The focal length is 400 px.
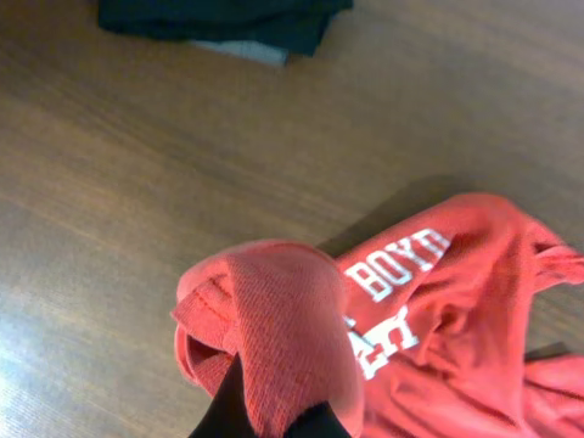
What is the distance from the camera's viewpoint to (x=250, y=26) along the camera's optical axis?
39.4 cm

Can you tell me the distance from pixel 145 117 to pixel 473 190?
1.172 feet

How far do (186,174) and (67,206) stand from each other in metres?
0.122

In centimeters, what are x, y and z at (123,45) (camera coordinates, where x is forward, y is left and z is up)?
(42.8, 18.7, 19.2)

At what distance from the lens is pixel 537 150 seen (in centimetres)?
44.6

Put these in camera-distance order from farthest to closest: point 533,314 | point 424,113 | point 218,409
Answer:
1. point 424,113
2. point 533,314
3. point 218,409

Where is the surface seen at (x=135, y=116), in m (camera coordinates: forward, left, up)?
(0.411, 0.166, 0.109)

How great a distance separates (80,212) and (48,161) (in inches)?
2.61

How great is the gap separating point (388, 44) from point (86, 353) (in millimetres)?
456

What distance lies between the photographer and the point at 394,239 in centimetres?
38.4

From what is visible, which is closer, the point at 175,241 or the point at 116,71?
the point at 175,241

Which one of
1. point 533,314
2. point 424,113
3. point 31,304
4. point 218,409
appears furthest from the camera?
point 424,113

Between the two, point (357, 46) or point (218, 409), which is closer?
point (218, 409)

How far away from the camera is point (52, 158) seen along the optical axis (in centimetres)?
39.2

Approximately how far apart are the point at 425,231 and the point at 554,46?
0.299m

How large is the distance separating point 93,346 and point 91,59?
0.992 feet

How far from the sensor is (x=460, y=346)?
1.245ft

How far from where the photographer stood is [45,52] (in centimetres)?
41.8

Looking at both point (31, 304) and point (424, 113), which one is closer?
point (31, 304)

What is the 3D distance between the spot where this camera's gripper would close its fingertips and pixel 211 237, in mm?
303

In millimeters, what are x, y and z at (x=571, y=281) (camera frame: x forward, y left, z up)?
(411, -284, -64)

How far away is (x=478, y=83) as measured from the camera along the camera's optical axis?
459mm

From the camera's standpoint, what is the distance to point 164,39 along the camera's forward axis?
43.2cm

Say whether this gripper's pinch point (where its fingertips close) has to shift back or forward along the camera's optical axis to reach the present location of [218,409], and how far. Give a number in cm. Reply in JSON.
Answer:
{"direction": "back", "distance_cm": 3.3}

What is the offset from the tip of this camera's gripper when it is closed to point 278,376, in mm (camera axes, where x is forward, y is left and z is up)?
(-23, -2, 5)

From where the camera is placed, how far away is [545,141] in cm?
45.0

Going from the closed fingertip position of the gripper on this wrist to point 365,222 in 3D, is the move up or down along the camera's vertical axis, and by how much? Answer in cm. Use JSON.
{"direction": "up", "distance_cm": 3.1}
